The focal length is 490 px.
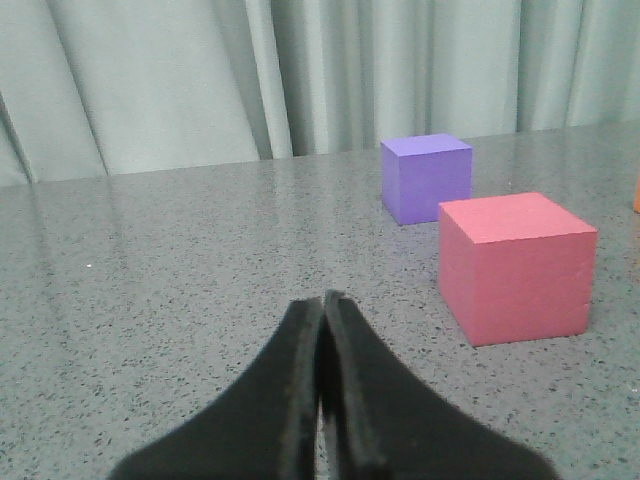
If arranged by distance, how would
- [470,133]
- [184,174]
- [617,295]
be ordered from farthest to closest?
[470,133]
[184,174]
[617,295]

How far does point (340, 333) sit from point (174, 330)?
0.22 m

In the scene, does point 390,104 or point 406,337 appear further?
point 390,104

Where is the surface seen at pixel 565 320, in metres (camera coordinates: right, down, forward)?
(0.123, 0.052, 0.249)

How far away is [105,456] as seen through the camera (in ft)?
0.68

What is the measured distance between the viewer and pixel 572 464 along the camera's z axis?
0.600 ft

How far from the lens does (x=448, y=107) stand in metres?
0.67

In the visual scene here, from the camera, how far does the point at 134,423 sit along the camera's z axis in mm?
222

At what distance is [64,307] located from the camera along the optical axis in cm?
32.7

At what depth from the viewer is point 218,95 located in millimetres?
615

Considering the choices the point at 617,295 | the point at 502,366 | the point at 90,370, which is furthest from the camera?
the point at 617,295

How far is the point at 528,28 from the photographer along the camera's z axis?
647 millimetres

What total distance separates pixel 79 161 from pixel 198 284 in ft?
1.24

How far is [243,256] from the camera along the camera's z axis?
1.231ft

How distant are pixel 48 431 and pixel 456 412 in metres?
0.22

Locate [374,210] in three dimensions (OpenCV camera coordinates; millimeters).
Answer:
(49, -7, 443)

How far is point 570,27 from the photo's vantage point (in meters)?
0.63

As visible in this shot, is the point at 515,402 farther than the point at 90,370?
No

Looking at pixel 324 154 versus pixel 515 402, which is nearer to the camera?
pixel 515 402

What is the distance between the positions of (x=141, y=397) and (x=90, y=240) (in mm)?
239

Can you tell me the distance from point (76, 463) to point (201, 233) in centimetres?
24.1

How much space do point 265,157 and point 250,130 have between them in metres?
0.04

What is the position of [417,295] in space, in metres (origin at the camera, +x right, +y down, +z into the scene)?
(0.059, 0.048, 0.302)
